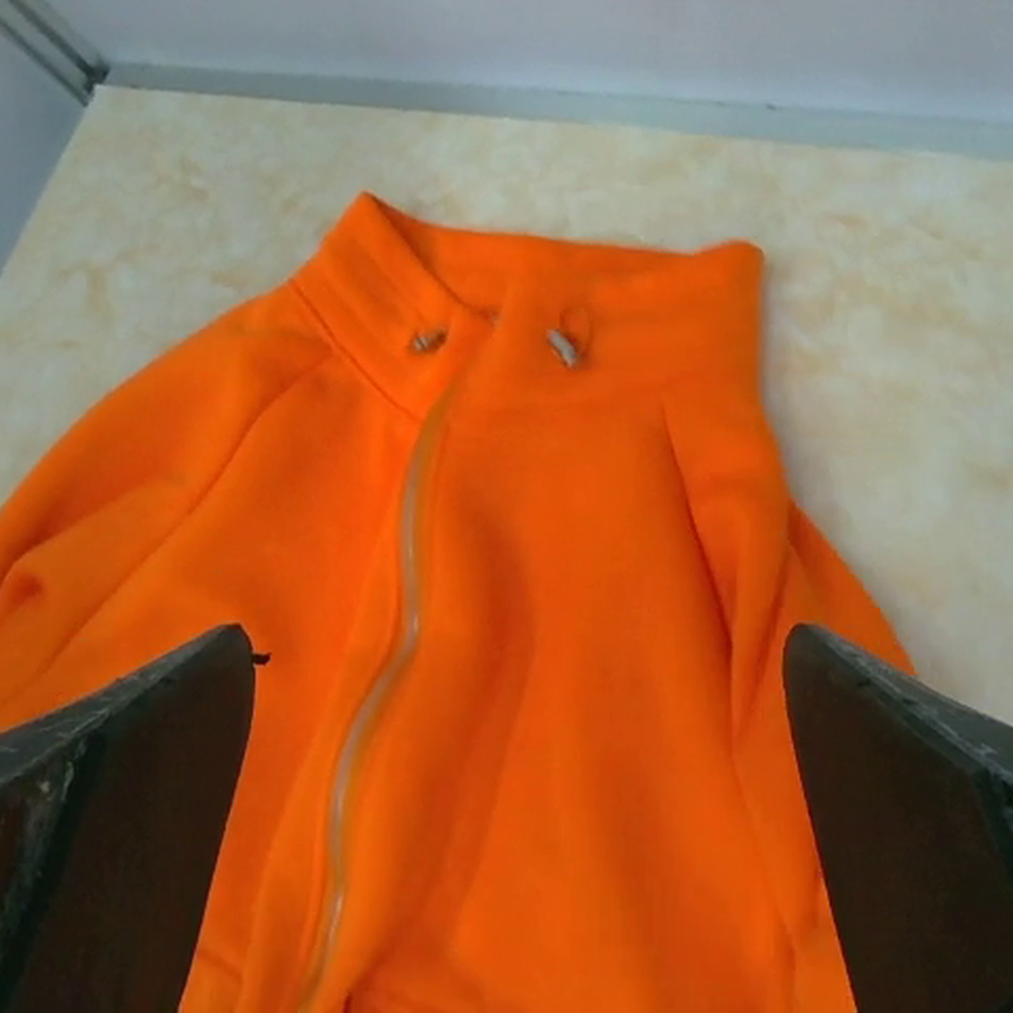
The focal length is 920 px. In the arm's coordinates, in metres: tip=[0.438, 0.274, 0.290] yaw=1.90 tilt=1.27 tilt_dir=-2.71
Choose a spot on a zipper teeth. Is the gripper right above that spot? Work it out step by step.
Zipper teeth: pixel (395, 663)
Spot straight below the gripper: (726, 781)
Gap right in the picture ≈ -0.148 m
Gap up in the picture ≈ 0.057 m
Picture right, in the arm's axes = (cos(yaw), sin(yaw)) = (cos(1.90), sin(1.90)) = (-0.323, 0.946)
Picture up, in the arm's axes = (-sin(yaw), cos(yaw)) = (-0.946, -0.323)
Move = gap right * picture right + gap up * picture up = -0.148 * (-0.323, 0.946) + 0.057 * (-0.946, -0.323) = (-0.006, -0.158) m
Goal = tip + move = (0.438, 0.274) + (-0.006, -0.158) = (0.432, 0.116) m
Distance to move = sqrt((-0.006)^2 + (-0.158)^2) = 0.158 m
Lined up (within 0.02 m)? 0.158 >= 0.02, so no
